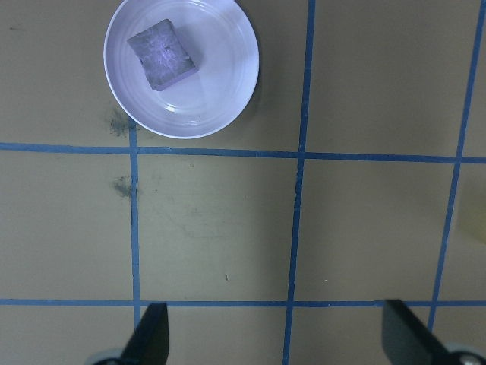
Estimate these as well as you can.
Question: Across, is the purple block at (165,61) bigger than 7 centimetres? Reply YES or NO.
Answer: NO

